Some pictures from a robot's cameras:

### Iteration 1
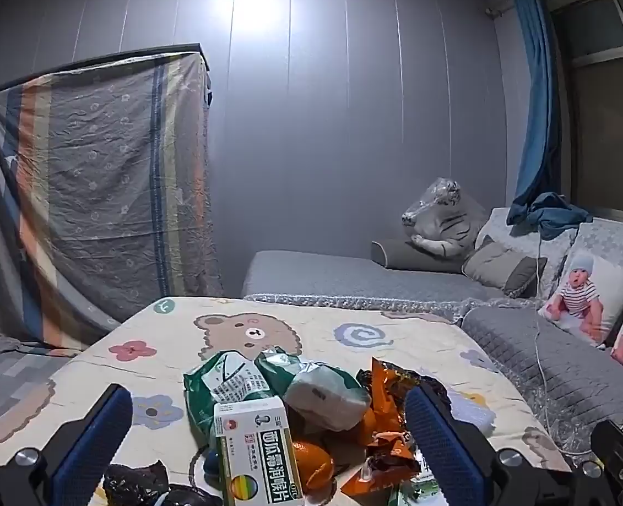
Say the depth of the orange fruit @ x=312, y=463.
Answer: 264 mm

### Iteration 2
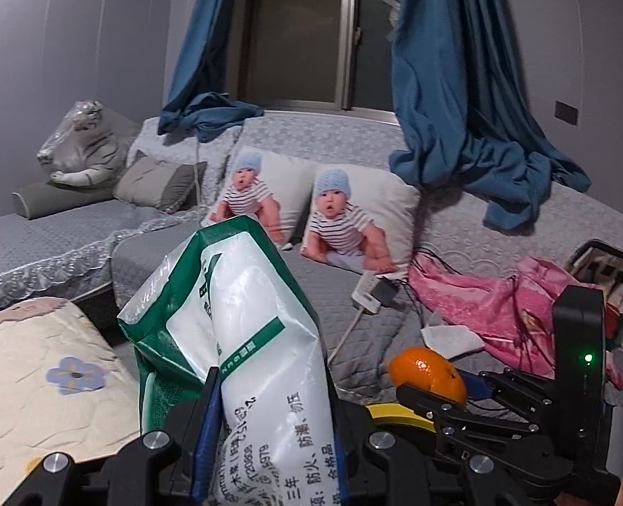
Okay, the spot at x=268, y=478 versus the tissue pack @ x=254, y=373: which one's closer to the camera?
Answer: The spot at x=268, y=478
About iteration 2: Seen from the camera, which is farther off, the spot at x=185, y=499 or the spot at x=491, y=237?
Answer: The spot at x=491, y=237
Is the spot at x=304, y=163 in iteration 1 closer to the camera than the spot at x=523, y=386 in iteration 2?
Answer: No
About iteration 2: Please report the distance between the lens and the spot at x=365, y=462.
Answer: 71 mm
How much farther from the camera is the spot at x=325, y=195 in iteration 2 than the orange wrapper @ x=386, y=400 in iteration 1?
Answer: 892 mm
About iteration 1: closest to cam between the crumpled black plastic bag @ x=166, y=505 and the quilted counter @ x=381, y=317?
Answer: The crumpled black plastic bag
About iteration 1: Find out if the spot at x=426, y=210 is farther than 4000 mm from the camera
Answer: No
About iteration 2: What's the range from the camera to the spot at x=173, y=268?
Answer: 142 mm
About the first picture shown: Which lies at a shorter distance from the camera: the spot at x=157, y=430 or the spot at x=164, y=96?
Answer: The spot at x=157, y=430
